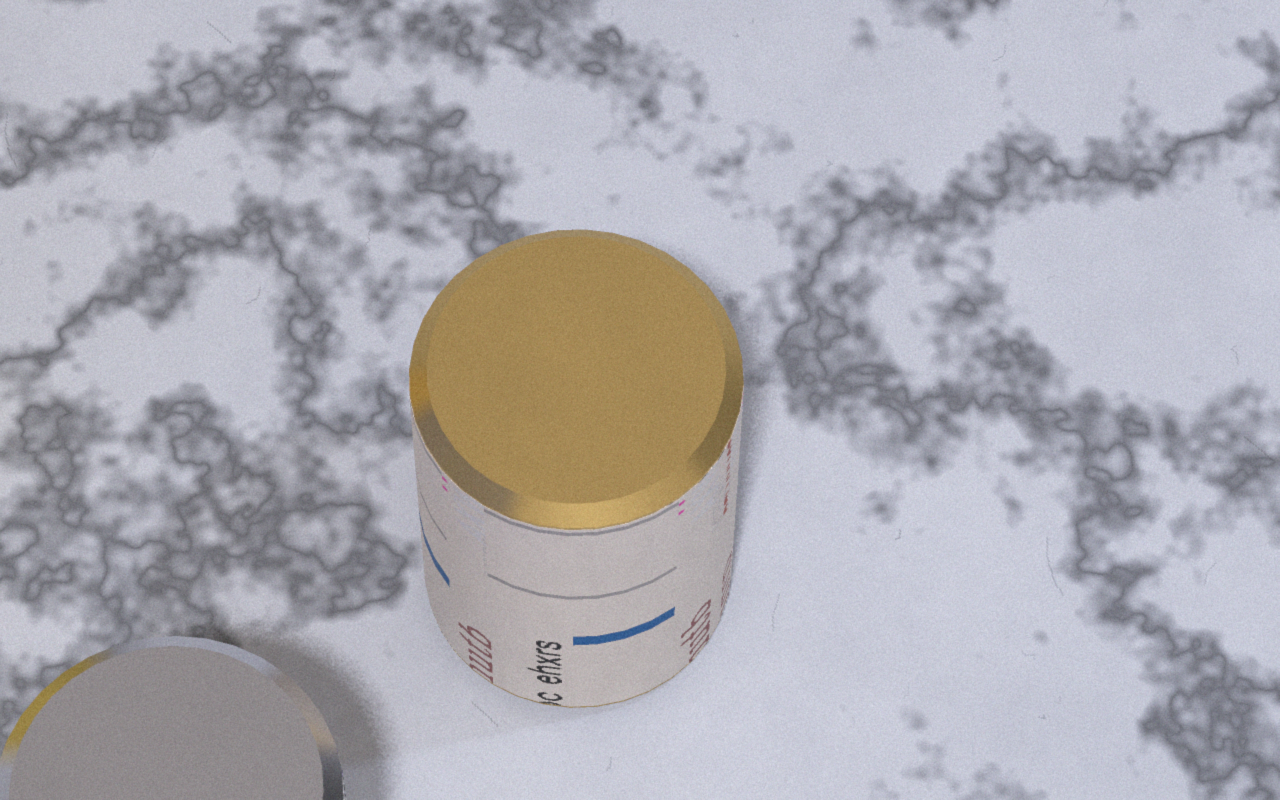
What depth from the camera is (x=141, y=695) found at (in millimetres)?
937

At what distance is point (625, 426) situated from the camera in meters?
0.97

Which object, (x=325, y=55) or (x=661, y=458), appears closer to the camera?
(x=661, y=458)

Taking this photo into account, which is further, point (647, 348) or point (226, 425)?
point (226, 425)

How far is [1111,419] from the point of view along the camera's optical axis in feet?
3.58

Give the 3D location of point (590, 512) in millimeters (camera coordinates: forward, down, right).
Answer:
(959, 24, -11)

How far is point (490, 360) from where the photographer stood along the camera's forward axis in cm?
97.4

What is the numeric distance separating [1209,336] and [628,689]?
0.18 m

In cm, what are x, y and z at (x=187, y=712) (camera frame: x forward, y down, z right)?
(93.6, 6.6, -9.6)

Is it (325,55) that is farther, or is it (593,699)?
(325,55)

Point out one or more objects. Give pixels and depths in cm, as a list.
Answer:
- can (576, 465): 96.2 cm

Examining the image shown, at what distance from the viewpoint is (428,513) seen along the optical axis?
1004mm

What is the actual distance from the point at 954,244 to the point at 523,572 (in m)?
0.18

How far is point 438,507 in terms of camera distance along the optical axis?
3.247 ft

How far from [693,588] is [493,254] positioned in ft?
0.30

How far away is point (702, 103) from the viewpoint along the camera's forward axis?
1.13 meters

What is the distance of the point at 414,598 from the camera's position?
3.504 ft

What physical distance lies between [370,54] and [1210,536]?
0.815 ft
